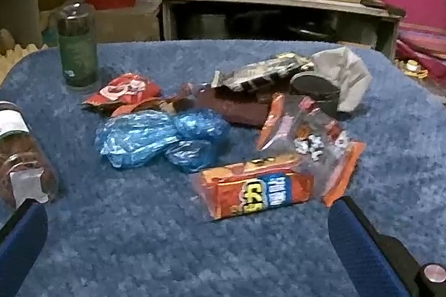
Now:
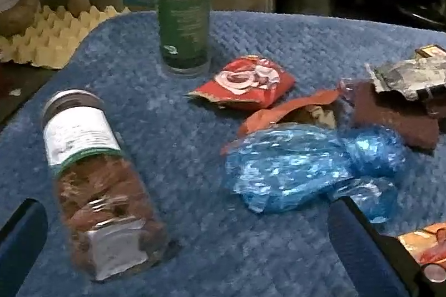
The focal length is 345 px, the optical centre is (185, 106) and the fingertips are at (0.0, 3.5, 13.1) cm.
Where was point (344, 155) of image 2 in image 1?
[172, 126]
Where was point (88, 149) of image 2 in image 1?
[10, 131]
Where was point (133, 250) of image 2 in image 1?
[37, 189]
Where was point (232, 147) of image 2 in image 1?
[99, 128]
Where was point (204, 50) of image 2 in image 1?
[95, 72]
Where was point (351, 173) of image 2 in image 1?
[178, 137]
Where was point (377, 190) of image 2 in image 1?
[196, 147]
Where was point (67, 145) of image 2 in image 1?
out of view
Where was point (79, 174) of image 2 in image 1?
[5, 146]
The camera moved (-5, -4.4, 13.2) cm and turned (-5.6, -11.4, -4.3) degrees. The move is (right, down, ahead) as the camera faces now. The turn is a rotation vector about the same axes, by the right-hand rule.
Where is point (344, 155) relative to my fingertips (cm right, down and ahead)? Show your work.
In image 1: (172, 126)
Lens distortion: too large to triangulate
Depth by eye ≈ 20.9 cm
Right of the camera ≈ 10.5 cm
Down from the camera ≈ 3.2 cm
Offset = (right, down, depth) − fingertips = (10.5, 3.2, 20.9) − (0.0, 3.5, 13.1) = (10.5, -0.3, 7.8) cm
Between the fingers? no
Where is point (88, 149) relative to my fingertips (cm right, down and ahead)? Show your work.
In image 1: (10, 131)
Lens distortion: significant, but it mostly cancels in the depth
With the camera's turn undone = (10, 131) rotated by (5.6, 11.4, 4.3) degrees = (89, 87)
Shift in y = 87 − 149 = -62 px
Pixels from centre = 87 − 106 = -19 px
Depth = (focal length × move down − pixels from centre × move ahead) ÷ shift = (345 × (-4.4) − (-19) × 13.2) ÷ (-62) = (-1518 − (-250.8)) ÷ (-62) = -1267.2 ÷ (-62) = 20.4 cm
Right of the camera ≈ -6.0 cm
Down from the camera ≈ 2.6 cm
Offset = (right, down, depth) − fingertips = (-6.0, 2.6, 20.4) − (0.0, 3.5, 13.1) = (-6.0, -0.9, 7.3) cm
Between the fingers? no
